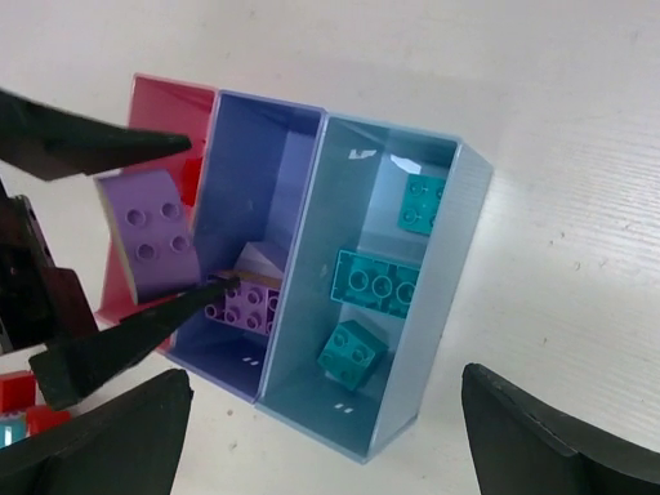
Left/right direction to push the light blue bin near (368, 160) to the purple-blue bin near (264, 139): left.
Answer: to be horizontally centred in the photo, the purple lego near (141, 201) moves right.
